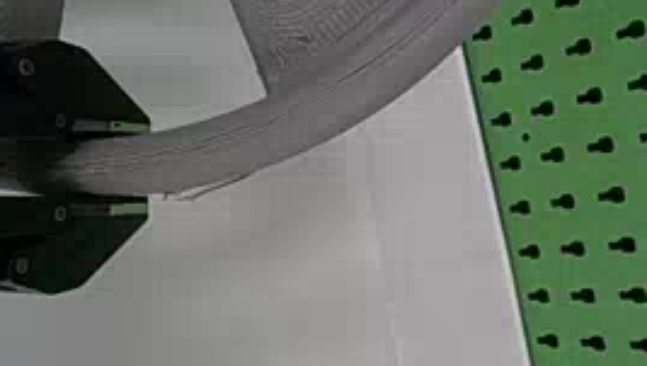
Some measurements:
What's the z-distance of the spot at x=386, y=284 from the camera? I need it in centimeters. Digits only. 44.7
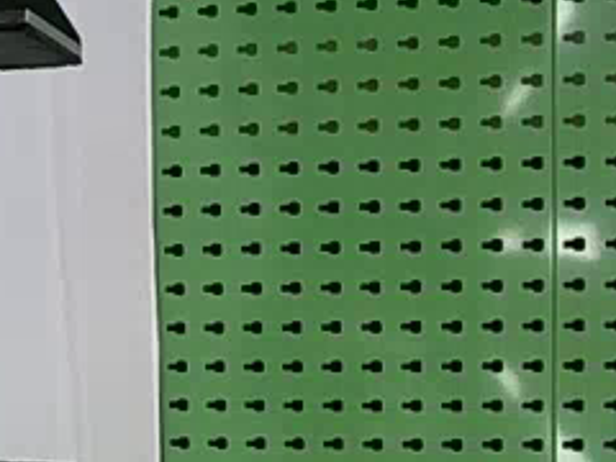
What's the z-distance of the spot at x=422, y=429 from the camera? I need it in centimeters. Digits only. 67.3
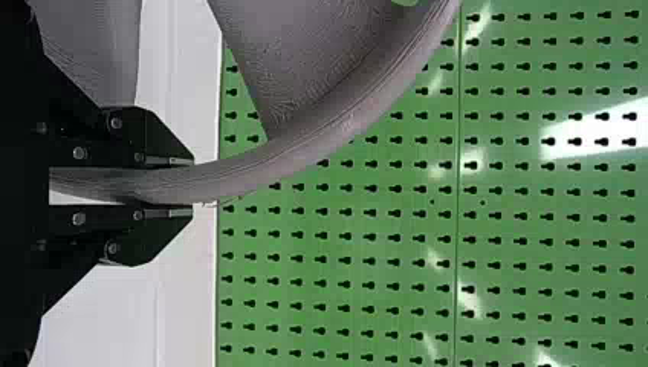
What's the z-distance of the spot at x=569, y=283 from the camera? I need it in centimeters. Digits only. 63.8
